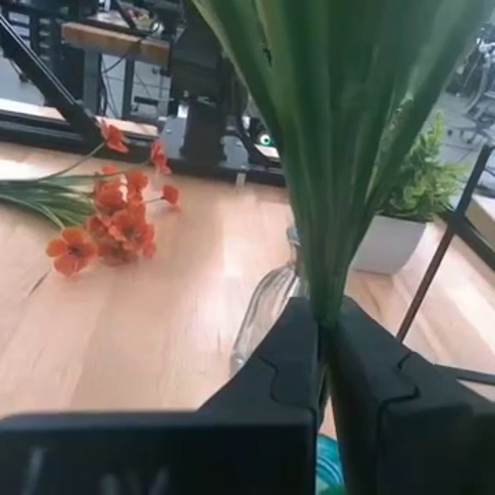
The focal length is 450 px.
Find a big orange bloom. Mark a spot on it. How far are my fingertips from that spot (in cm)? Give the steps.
Where the fingertips would meet: at (323, 323), depth ≈ 10.9 cm
Big orange bloom: at (70, 248), depth ≈ 35.0 cm
Forward = object depth - fingertip depth = 35.0 - 10.9 = 24.1 cm
Right of the fingertips ≈ -17.5 cm
Down from the fingertips ≈ -1.8 cm
Straight-line distance = √(forward² + right² + down²) = √(24.1² + (-17.5)² + (-1.8)²) = 29.8 cm
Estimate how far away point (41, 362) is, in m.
0.274
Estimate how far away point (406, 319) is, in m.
0.341
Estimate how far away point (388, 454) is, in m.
0.060
